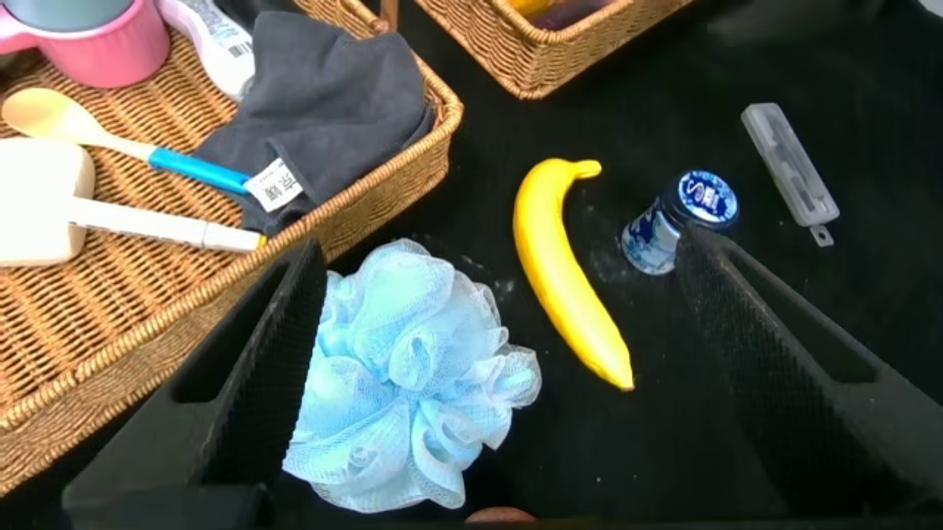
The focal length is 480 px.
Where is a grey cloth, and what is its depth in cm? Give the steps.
Position in the image: (335, 111)
Opposite edges: (212, 161), (400, 36)
Span in the image = sqrt((400 - 212)^2 + (161 - 36)^2) = 226 px
Actual span ≈ 16.0 cm
Depth = focal length * actual span / span in the image = 480 * 16.0 / 226 = 34.0 cm
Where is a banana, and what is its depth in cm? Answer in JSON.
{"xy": [581, 318], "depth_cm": 32.2}
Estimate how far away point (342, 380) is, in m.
0.208
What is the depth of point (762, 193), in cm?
42.6
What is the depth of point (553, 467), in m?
0.306
